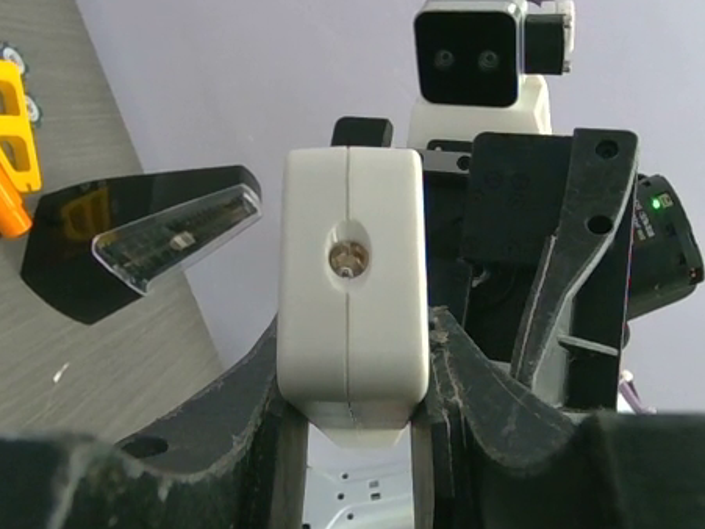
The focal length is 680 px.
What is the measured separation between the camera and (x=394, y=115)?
0.818 metres

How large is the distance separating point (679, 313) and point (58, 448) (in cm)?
88.4

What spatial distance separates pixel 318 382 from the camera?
0.287 feet

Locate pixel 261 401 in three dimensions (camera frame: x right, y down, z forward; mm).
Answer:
(-12, 18, 91)

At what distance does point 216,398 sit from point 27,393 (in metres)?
0.522

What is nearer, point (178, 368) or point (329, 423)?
point (329, 423)

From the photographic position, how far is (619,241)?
22.9 cm

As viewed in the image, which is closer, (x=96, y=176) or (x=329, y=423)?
(x=329, y=423)

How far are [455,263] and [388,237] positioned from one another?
16.9 centimetres

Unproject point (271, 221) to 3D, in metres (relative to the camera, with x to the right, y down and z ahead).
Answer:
(-0.103, -0.056, 0.865)

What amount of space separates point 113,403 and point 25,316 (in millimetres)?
124

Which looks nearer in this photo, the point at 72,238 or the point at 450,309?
the point at 450,309

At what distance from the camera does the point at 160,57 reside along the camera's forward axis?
84.4 centimetres

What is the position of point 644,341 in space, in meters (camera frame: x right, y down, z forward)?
(0.365, 0.096, 0.829)

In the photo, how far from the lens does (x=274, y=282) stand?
0.880m

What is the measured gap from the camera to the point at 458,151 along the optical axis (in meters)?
0.275

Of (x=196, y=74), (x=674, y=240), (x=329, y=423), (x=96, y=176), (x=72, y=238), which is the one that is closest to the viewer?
(x=329, y=423)

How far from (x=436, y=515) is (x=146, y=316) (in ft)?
2.296

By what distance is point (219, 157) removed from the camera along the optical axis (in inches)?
33.84

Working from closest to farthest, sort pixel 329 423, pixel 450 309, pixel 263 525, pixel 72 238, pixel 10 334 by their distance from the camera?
pixel 263 525 → pixel 329 423 → pixel 450 309 → pixel 10 334 → pixel 72 238

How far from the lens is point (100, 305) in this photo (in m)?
0.627

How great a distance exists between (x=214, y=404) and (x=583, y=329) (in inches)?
6.50

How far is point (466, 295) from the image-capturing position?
0.819ft
